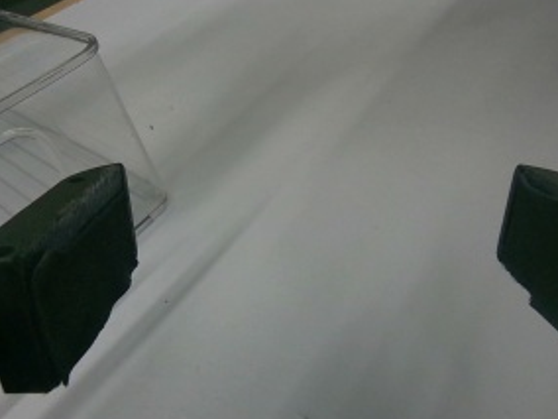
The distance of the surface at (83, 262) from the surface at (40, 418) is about 95 mm.
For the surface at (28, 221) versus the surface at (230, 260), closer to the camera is the surface at (28, 221).
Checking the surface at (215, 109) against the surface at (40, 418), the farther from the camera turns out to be the surface at (215, 109).
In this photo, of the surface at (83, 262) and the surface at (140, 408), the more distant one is the surface at (140, 408).
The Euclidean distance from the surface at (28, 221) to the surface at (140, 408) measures 88 mm.
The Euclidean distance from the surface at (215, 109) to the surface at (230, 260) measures 112 mm.
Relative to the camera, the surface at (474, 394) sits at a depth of 122 mm.
